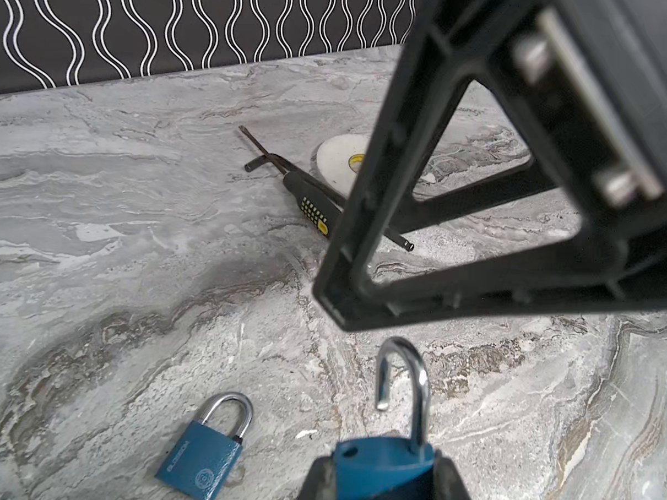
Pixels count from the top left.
(1) Find the depth of the white disc.
Solution: It's roughly 0.454 m from the lens.
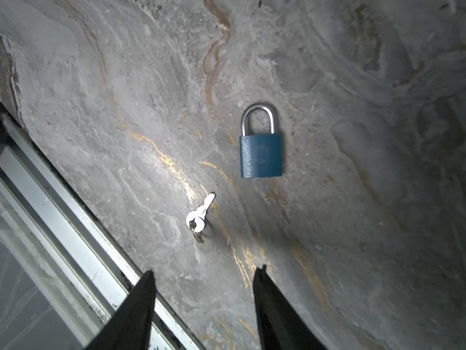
(2) Find the depth of the padlock.
Solution: It's roughly 0.116 m from the lens.
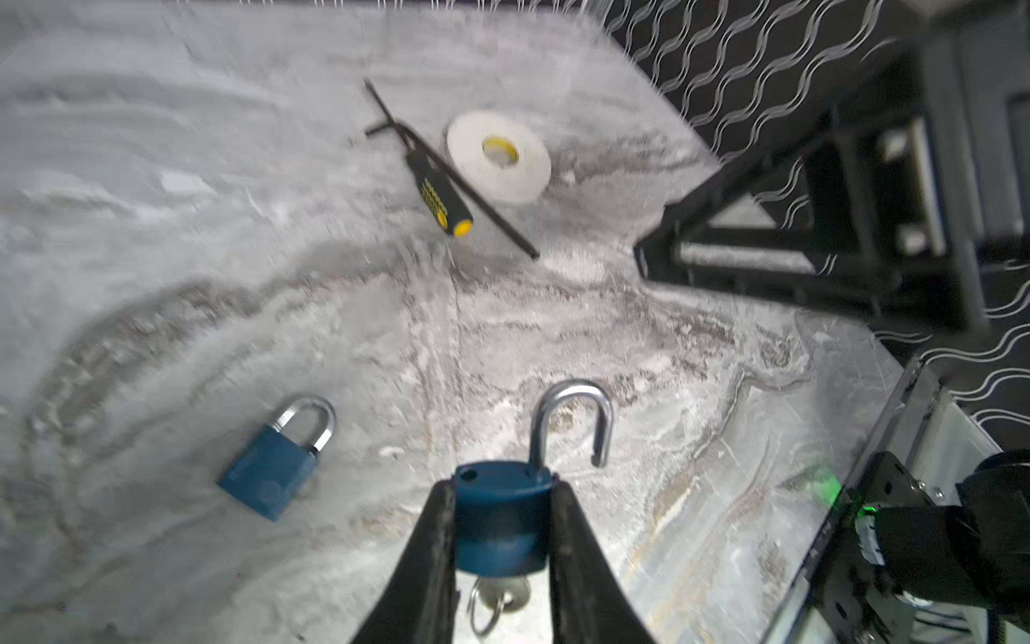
(3) Find the depth of the steel shackle seen at 306,401.
Solution: It's roughly 0.234 m from the lens.
